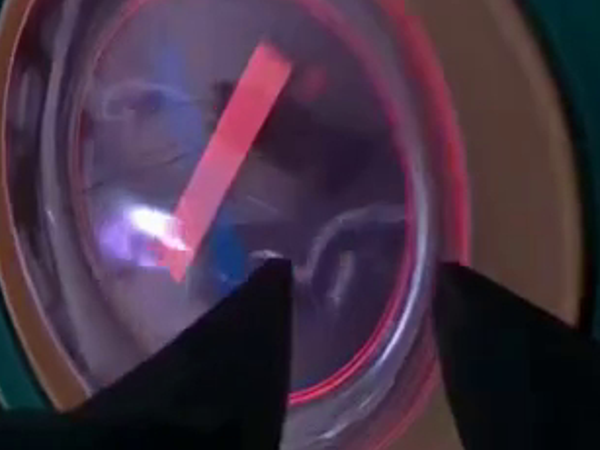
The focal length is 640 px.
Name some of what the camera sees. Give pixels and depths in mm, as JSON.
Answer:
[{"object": "translucent pink plate", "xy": [118, 122], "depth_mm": 181}]

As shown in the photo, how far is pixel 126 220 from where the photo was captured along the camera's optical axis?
18.5cm

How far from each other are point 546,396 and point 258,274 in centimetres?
4.6

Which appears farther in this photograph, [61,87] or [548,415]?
[61,87]

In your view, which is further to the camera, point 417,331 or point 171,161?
point 171,161

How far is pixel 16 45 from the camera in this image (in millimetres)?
188

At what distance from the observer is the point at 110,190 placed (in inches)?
7.36

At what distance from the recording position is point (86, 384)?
201mm

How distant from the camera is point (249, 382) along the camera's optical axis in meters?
0.07

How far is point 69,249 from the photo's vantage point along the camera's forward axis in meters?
0.20

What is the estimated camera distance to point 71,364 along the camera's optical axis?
8.08 inches

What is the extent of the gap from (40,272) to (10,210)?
0.073 ft

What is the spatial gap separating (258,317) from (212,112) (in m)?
0.09

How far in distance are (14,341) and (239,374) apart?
0.17 metres

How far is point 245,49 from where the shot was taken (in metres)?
0.15

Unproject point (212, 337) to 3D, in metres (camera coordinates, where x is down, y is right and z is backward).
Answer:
(0.013, -0.010, -0.075)

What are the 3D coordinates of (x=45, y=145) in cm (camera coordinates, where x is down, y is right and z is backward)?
(-2.5, -7.9, -19.7)

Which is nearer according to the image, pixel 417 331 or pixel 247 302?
pixel 247 302
